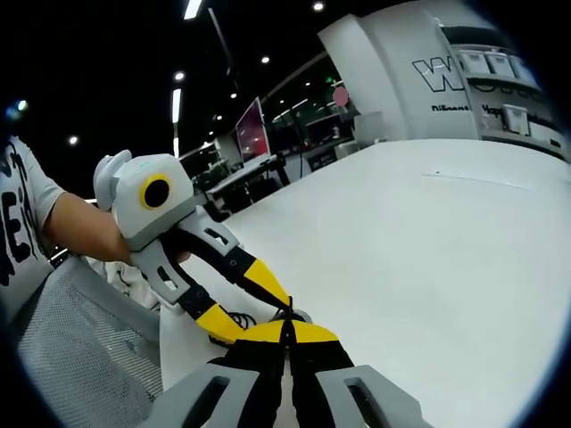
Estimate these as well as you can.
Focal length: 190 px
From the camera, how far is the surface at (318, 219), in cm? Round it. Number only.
33
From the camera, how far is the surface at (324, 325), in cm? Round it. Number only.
14
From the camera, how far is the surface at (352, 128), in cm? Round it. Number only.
201
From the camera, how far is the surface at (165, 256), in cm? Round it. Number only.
13
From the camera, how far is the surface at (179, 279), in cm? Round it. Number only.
12
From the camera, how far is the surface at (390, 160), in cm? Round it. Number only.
53
